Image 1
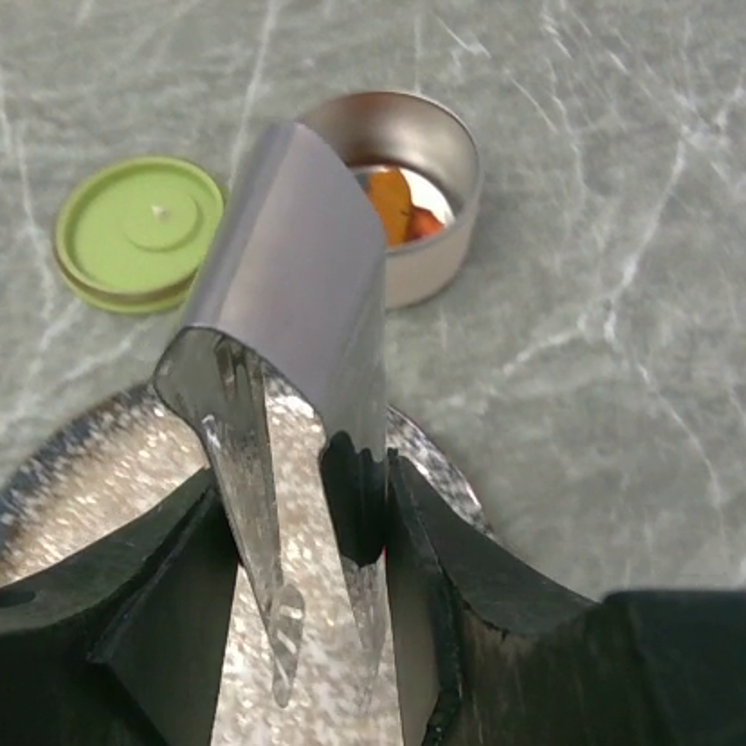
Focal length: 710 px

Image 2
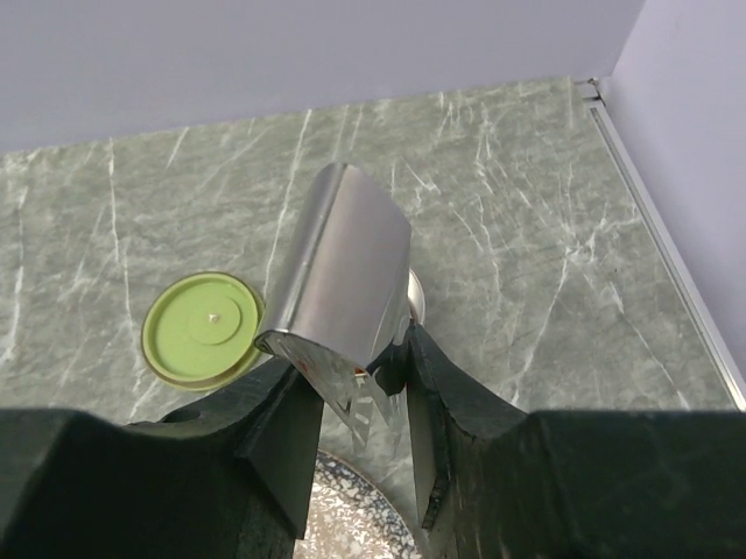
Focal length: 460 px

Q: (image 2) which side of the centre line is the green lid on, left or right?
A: left
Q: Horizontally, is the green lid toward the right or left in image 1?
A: left
